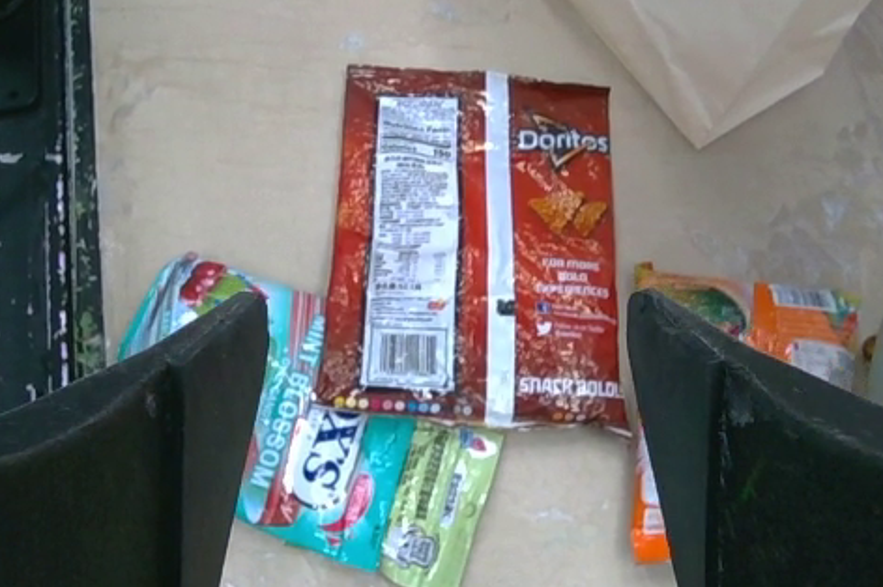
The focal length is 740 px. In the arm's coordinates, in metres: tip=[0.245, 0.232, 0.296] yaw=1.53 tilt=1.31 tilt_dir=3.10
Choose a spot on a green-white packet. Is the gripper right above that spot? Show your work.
Green-white packet: pixel (446, 479)
Going straight down, the gripper lands at: (441, 460)
Gap right in the picture ≈ 0.002 m
Gap up in the picture ≈ -0.010 m
Picture right, in the arm's axes = (cos(yaw), sin(yaw)) = (cos(1.53), sin(1.53)) = (0.041, 0.999)
Picture up, in the arm's axes = (-sin(yaw), cos(yaw)) = (-0.999, 0.041)
Move = gap right * picture right + gap up * picture up = 0.002 * (0.041, 0.999) + (-0.010) * (-0.999, 0.041) = (0.010, 0.002) m
New position = tip + move = (0.245, 0.232) + (0.010, 0.002) = (0.255, 0.234) m
Distance to move = sqrt(0.010^2 + 0.002^2) = 0.010 m
Lined up (within 0.02 m)? 0.010 < 0.02, so yes
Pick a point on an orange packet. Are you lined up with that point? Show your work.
Orange packet: pixel (807, 328)
Going straight down, the gripper lands at: (441, 460)
Gap right in the picture ≈ 0.204 m
Gap up in the picture ≈ 0.068 m
Picture right, in the arm's axes = (cos(yaw), sin(yaw)) = (cos(1.53), sin(1.53)) = (0.041, 0.999)
Picture up, in the arm's axes = (-sin(yaw), cos(yaw)) = (-0.999, 0.041)
Move = gap right * picture right + gap up * picture up = 0.204 * (0.041, 0.999) + 0.068 * (-0.999, 0.041) = (-0.060, 0.207) m
New position = tip + move = (0.245, 0.232) + (-0.060, 0.207) = (0.185, 0.439) m
Distance to move = sqrt((-0.060)^2 + 0.207^2) = 0.216 m
Lined up (within 0.02 m)? 0.216 >= 0.02, so no
